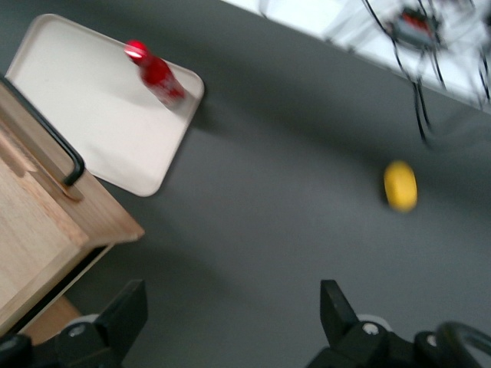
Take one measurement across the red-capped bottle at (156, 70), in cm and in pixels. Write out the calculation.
True size: about 4.6 cm
Endpoints: (142, 80), (166, 64)
Apparent size = sqrt((166 - 142)^2 + (80 - 64)^2) = 29 px
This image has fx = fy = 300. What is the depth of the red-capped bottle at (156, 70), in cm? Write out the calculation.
Depth = focal length * true size / apparent size = 300 * 4.6 / 29 = 47.6 cm
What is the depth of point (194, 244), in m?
0.58
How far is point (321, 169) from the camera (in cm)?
58.8
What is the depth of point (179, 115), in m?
0.60
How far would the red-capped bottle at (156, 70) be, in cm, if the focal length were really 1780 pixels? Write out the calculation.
Depth = focal length * true size / apparent size = 1780 * 4.6 / 29 = 282.3 cm
